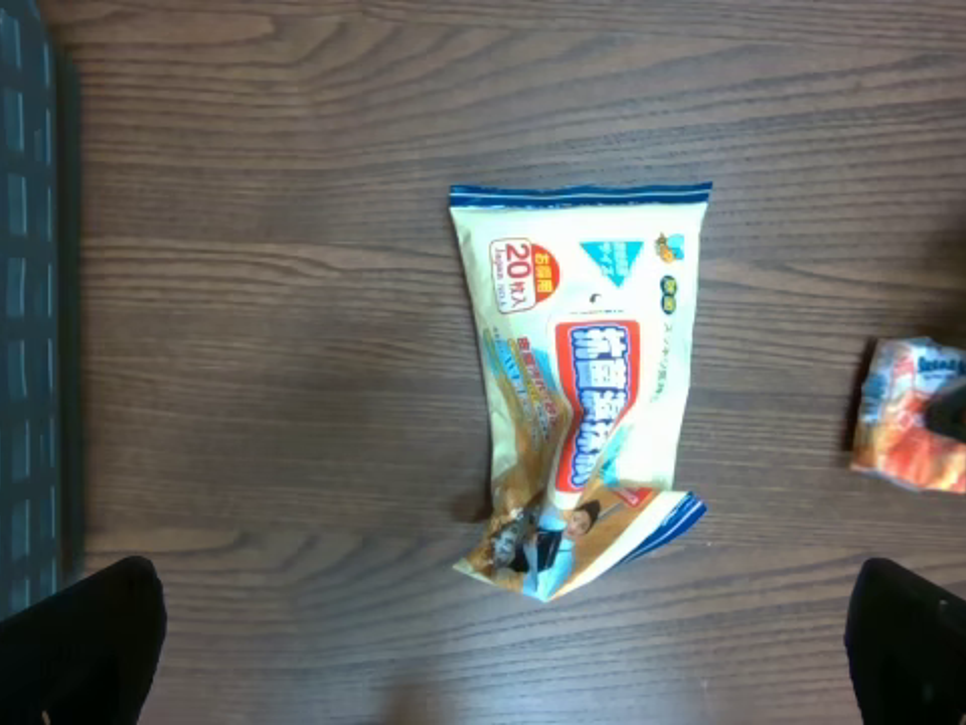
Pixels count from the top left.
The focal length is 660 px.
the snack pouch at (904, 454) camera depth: 35 centimeters
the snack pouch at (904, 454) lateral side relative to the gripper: right
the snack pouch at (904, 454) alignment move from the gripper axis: 22 centimeters to the right, 12 centimeters down
